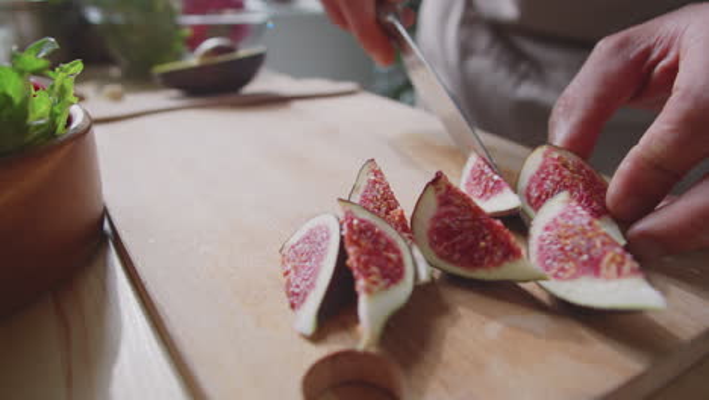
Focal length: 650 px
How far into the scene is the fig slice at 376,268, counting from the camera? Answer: 0.203 m
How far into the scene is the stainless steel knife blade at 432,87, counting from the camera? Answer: 0.323 m
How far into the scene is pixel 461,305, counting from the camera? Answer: 0.215 m
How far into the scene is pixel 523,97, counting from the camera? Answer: 0.386 m
